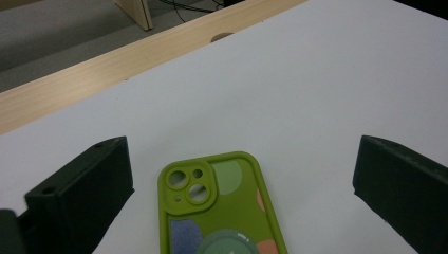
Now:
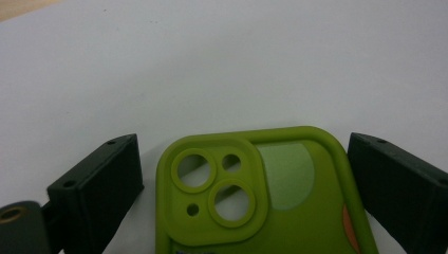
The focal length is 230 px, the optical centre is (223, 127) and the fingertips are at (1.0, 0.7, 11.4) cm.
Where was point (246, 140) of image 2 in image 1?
[205, 161]
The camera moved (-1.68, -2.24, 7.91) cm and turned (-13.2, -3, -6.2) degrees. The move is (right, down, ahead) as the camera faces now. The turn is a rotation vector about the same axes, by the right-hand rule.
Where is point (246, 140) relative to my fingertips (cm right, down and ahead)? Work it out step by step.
In image 1: (205, 161)
Lens distortion: small
With the camera's turn undone = (205, 161) rotated by (13.2, 3, 6.2) degrees = (217, 106)
Disparity in y = 106 - 140 = -34 px
Pixels from centre = 106 - 127 = -21 px
Depth = (focal length × move down - pixels from centre × move ahead) / disparity = (230 × (-2.24) - (-21) × 7.91) / (-34) = (-515.2 - (-166.11)) / (-34) = -349.09 / (-34) = 10.3 cm
Right of the camera = (x - centre x) × depth / focal length = (246 - 223) × 10.3 / 230 = 1.0 cm
Down from the camera = (y - centre y) × depth / focal length = (140 - 127) × 10.3 / 230 = 0.6 cm
Offset = (right, down, depth) - fingertips = (1.0, 0.6, 10.3) - (1.0, 0.7, 11.4) = (0.0, -0.1, -1.1) cm
If I closed now, would that point be between the fingertips? yes
